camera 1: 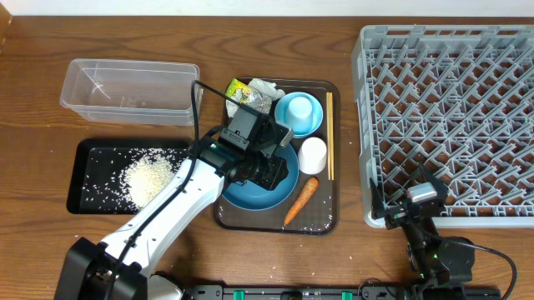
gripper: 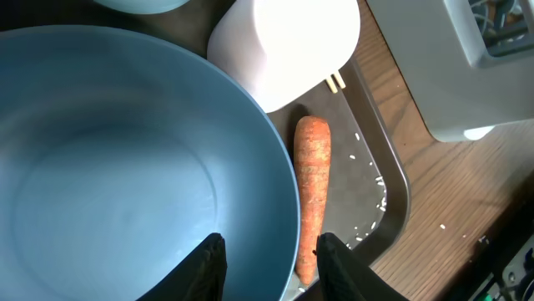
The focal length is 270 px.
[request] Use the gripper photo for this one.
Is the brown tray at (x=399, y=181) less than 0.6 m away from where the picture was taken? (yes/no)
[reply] Yes
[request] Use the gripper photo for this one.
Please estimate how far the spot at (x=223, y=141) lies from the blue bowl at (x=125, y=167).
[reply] ~0.064 m
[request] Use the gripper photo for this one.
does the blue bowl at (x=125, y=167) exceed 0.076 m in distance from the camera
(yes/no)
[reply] Yes
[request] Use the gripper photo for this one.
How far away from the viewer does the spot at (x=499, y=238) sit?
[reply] ~0.301 m
